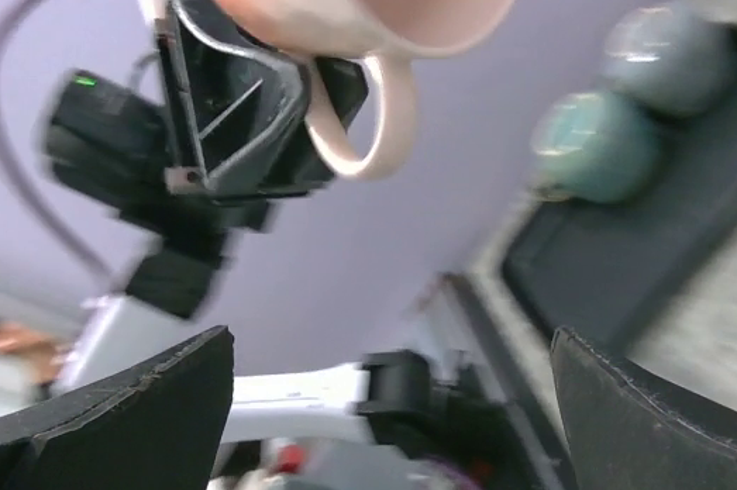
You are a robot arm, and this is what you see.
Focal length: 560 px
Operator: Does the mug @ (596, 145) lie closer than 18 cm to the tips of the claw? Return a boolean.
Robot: false
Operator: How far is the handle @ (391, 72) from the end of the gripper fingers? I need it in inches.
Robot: 3.1 in
